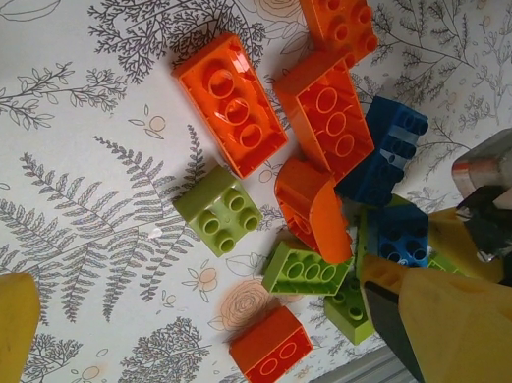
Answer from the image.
Does nudging the blue lego at <397, 127> toward the left edge of the picture mean closing in on the orange brick at <218, 78> sideways? yes
Picture this frame reflected across its horizontal center line. On which side of the blue lego at <397, 127>, left or right, does the orange brick at <218, 78> land? left
